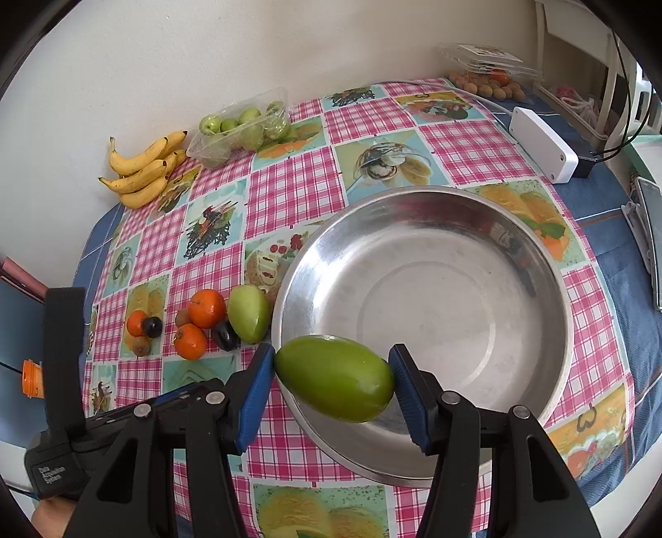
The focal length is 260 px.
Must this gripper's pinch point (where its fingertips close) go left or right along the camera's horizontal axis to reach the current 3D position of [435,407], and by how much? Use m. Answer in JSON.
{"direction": "right", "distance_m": 0.034}

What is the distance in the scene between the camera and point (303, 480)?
159 millimetres

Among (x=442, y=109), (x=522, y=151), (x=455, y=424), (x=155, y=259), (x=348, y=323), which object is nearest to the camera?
(x=455, y=424)

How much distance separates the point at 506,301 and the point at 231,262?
0.913 feet

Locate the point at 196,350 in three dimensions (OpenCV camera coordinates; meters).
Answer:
(-0.130, 0.064, 0.216)

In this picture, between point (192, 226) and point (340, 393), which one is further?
point (192, 226)

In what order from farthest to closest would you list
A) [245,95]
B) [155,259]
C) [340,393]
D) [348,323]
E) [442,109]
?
[245,95], [155,259], [442,109], [348,323], [340,393]

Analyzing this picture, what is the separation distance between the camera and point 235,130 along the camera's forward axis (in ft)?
1.025

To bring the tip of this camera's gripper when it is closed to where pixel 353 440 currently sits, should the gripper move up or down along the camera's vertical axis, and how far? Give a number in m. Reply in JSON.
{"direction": "down", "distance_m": 0.072}

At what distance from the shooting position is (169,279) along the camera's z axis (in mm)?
297

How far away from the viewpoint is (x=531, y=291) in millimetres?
161

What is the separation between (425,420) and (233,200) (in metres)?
0.342

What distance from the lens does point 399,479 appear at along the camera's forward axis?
0.120m

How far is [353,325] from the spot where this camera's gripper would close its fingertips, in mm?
78

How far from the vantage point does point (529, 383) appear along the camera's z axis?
0.136 meters

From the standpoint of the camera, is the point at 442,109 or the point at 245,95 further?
the point at 245,95

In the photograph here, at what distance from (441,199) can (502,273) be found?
0.085 m

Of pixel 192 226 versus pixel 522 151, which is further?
pixel 192 226

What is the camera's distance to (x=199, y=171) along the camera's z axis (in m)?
0.400

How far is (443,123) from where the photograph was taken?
276 millimetres

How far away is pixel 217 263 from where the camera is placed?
0.911 ft

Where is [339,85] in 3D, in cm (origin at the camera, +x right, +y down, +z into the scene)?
(1.9, -38.3, 37.6)

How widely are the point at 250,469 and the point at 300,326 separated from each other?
14.0 centimetres

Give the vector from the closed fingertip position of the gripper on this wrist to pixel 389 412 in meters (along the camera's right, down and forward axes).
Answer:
(0.044, 0.059, 0.040)

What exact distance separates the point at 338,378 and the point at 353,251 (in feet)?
0.477

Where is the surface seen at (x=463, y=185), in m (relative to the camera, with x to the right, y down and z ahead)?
(0.143, -0.106, 0.230)

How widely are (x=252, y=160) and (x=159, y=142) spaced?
25.1cm
